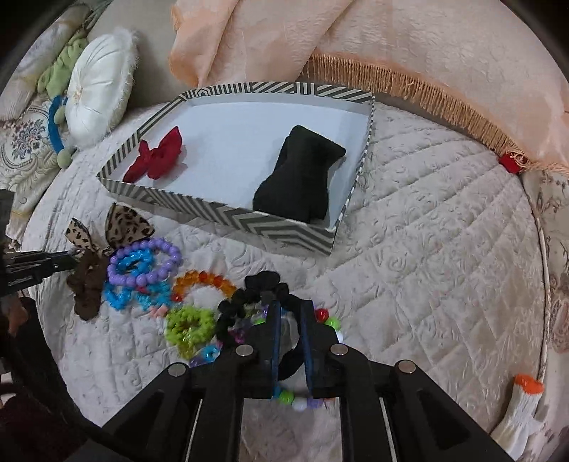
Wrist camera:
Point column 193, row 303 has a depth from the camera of 0.152 metres.
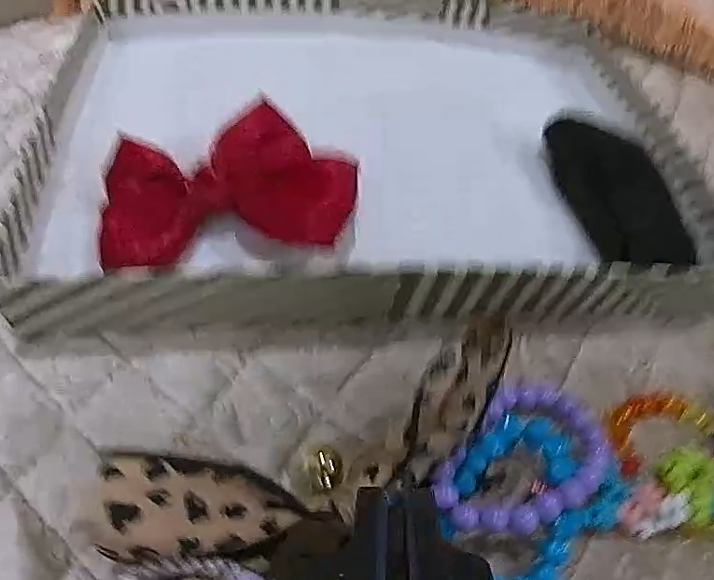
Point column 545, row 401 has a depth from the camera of 0.205 metres.
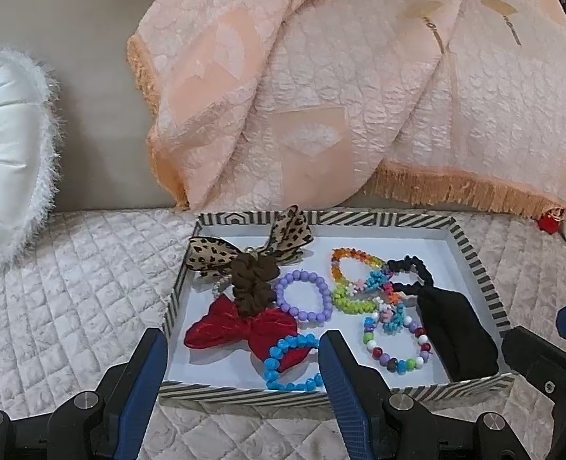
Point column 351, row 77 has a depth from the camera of 0.389 metres.
